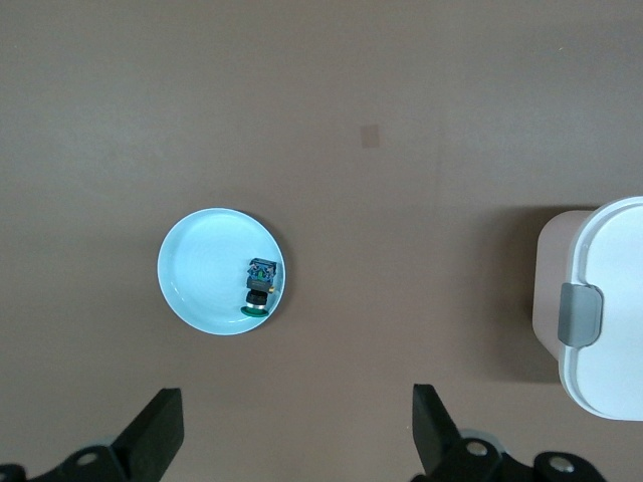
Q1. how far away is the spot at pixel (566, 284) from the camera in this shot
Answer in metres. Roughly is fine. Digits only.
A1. 0.40

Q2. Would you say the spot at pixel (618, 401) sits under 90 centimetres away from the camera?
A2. yes

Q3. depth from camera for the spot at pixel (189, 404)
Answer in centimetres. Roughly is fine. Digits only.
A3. 61

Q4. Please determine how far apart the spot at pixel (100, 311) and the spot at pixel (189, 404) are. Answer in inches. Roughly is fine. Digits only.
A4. 8

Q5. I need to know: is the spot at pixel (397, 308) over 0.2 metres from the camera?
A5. yes

